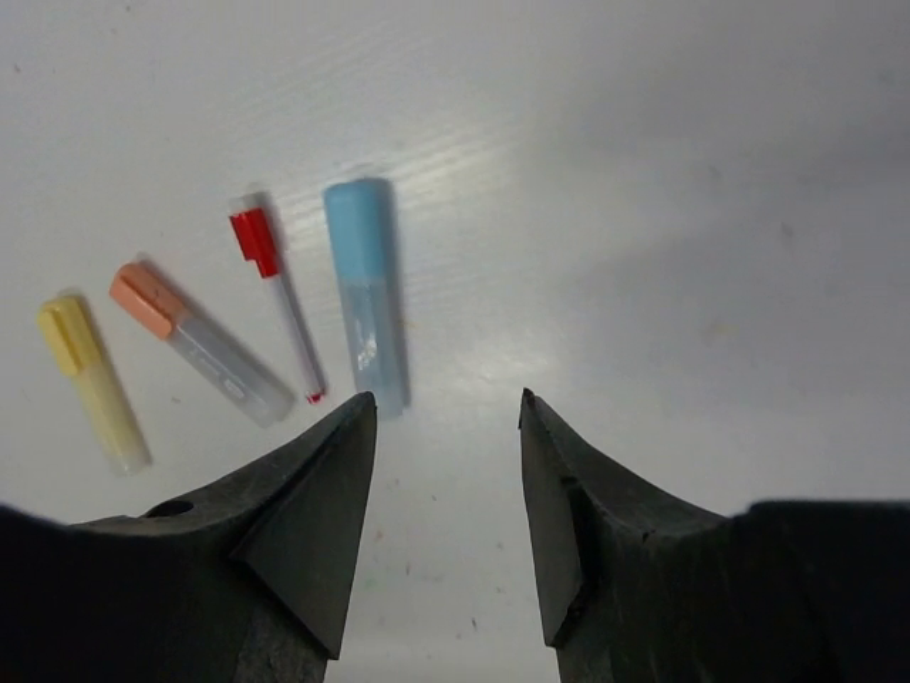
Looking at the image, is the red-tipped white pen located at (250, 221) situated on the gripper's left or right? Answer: Left.
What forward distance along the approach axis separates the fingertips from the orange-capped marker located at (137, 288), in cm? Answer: 12.7 centimeters.
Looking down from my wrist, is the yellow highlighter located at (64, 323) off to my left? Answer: Yes.
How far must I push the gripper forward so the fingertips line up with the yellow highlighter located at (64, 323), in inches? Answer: 5.1 inches.
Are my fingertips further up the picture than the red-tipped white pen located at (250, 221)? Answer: No.
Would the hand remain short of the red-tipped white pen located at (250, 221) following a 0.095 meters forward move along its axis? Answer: Yes.
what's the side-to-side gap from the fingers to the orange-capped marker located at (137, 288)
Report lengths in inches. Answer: 6.7 inches to the left.
